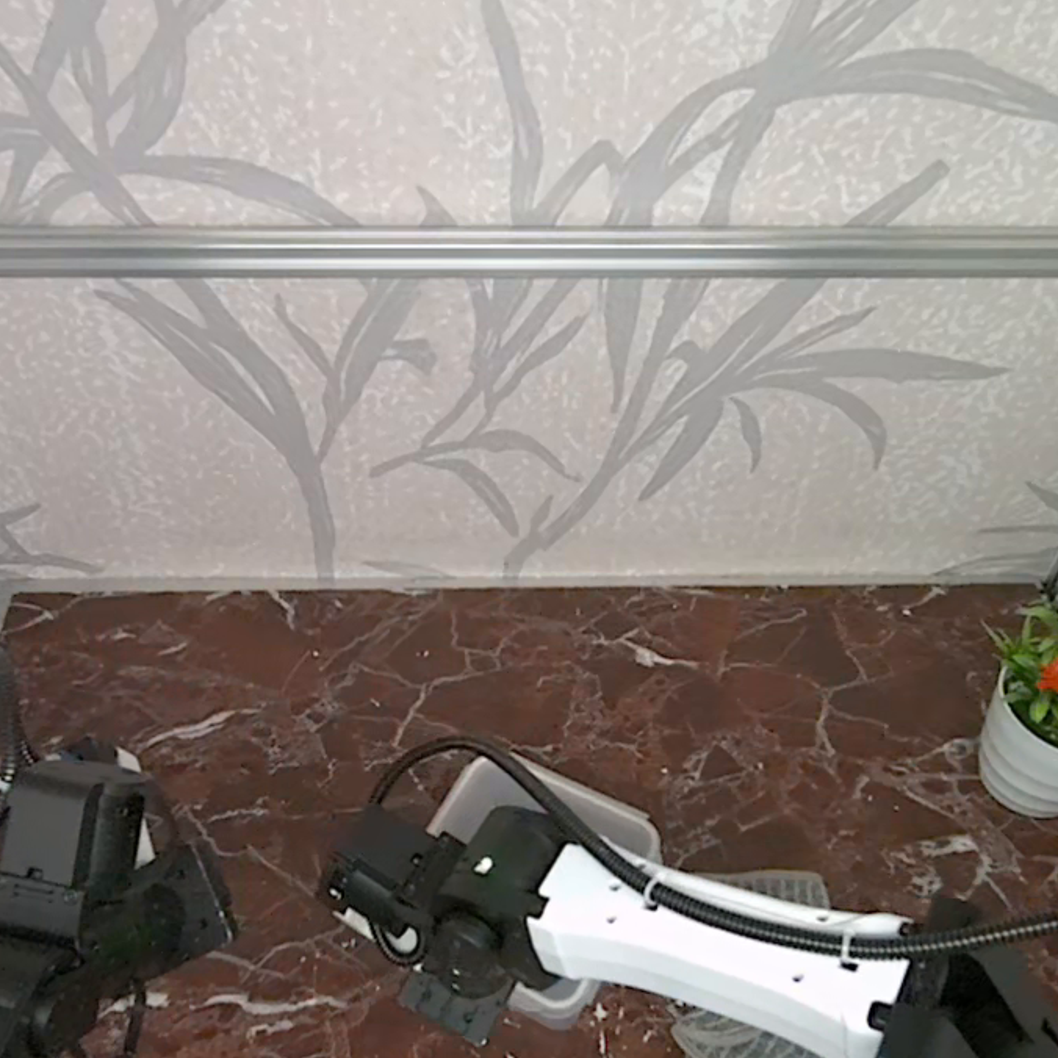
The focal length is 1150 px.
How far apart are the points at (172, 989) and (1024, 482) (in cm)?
96.4
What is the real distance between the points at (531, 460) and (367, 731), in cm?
31.7
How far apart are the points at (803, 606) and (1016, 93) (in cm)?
50.2
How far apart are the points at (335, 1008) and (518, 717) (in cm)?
33.9
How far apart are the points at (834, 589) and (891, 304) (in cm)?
30.8
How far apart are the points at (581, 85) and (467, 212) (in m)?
0.134
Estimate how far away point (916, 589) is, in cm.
124.5
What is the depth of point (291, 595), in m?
1.220
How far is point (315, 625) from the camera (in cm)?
120.1
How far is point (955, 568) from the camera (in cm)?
126.9
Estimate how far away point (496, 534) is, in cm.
122.1
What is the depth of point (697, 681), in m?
1.154
